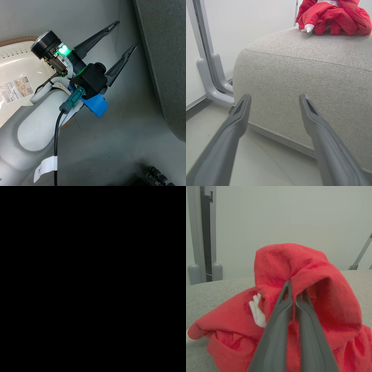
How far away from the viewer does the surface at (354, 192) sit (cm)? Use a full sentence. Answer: The surface at (354, 192) sits 63.0 centimetres from the camera.
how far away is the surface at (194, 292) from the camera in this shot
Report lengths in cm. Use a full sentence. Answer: The surface at (194, 292) is at a depth of 26.0 centimetres.
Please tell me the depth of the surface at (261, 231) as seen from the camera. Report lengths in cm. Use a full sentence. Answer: The camera sees the surface at (261, 231) at a depth of 55.4 centimetres.
